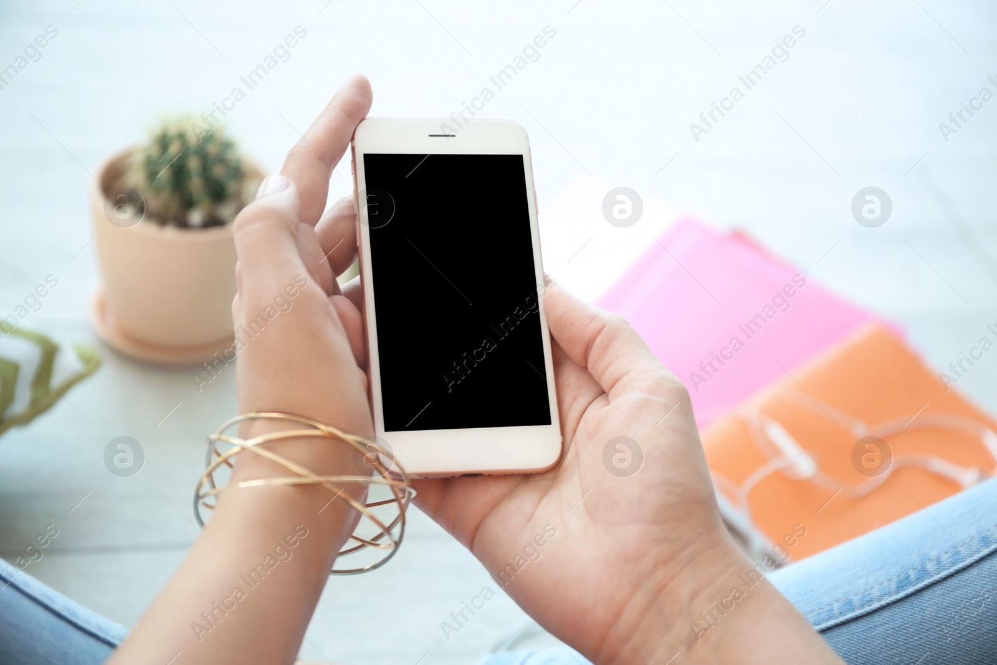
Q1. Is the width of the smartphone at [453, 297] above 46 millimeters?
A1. yes

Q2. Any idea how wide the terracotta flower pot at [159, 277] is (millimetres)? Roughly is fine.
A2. about 110 millimeters

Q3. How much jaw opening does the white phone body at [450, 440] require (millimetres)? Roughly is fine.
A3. about 69 millimeters

